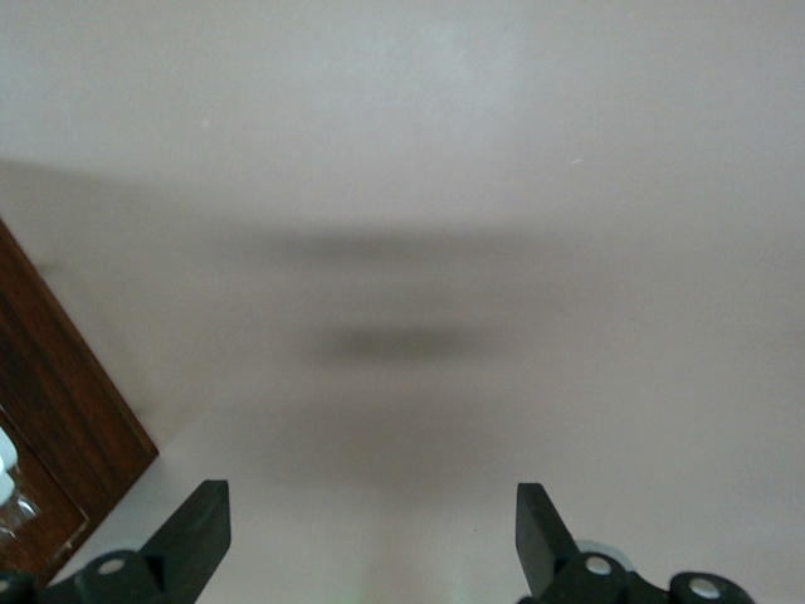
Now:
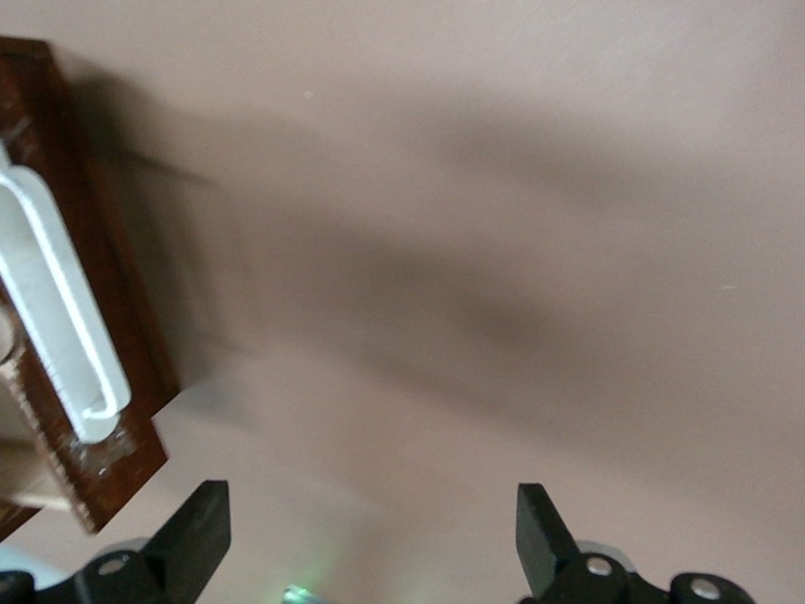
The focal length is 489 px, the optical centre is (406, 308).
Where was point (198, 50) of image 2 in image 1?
[98, 111]
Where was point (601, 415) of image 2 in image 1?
[536, 302]
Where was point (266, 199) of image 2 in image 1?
[193, 221]
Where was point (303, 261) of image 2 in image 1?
[243, 266]
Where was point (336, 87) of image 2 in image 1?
[227, 103]
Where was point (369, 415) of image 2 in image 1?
[347, 393]
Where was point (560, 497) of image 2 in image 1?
[535, 396]
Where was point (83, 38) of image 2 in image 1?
out of view
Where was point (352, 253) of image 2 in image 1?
[284, 241]
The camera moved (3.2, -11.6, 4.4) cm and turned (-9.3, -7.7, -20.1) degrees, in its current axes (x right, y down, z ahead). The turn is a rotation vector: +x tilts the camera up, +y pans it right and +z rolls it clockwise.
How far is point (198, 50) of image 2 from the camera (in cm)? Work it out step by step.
Match in image 1: (98, 111)
Lens distortion: small
With the camera's turn undone = (98, 111) rotated by (9.3, 7.7, 20.1) degrees = (258, -60)
Shift in y = -60 - 50 = -110 px
Pixels from centre = -60 - 308 = -368 px
Depth = (focal length · move down - pixels from centre · move ahead) / shift = (489 · (-11.6) - (-368) · 4.4) / (-110) = (-5672.4 - (-1619.2)) / (-110) = -4053.2 / (-110) = 36.8 cm
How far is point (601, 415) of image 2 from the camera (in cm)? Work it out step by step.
Match in image 1: (536, 302)
Lens distortion: small
With the camera's turn undone = (536, 302) rotated by (9.3, 7.7, 20.1) degrees = (617, 281)
Shift in y = 281 - 415 = -134 px
Pixels from centre = 281 - 308 = -27 px
Depth = (focal length · move down - pixels from centre · move ahead) / shift = (489 · (-11.6) - (-27) · 4.4) / (-134) = (-5672.4 - (-118.8)) / (-134) = -5553.6 / (-134) = 41.4 cm
